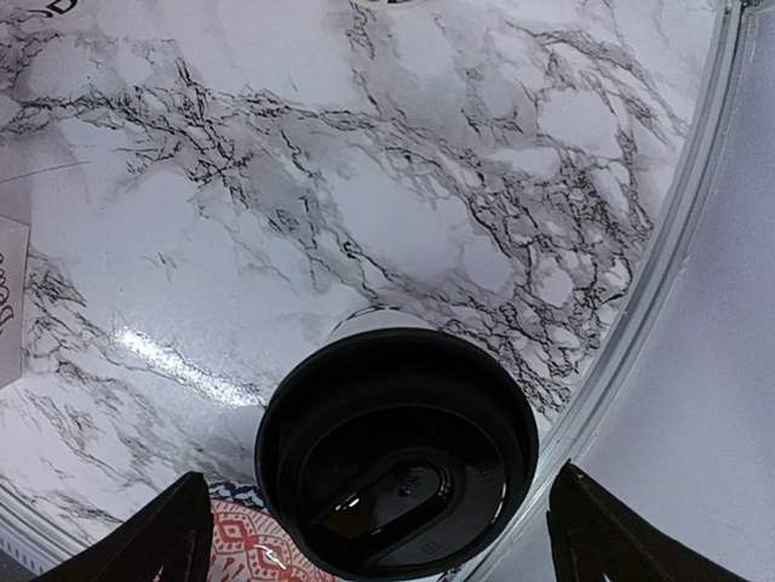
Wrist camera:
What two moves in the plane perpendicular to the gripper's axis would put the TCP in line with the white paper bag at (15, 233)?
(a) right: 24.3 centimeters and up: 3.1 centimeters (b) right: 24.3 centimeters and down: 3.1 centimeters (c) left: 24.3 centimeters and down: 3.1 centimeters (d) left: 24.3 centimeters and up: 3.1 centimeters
(d)
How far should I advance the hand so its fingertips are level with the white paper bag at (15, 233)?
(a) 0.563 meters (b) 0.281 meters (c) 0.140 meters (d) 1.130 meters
(c)
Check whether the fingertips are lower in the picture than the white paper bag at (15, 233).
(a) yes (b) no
(a)
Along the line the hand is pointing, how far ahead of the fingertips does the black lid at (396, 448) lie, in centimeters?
1.4 centimeters
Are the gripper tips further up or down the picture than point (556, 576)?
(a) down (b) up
(b)
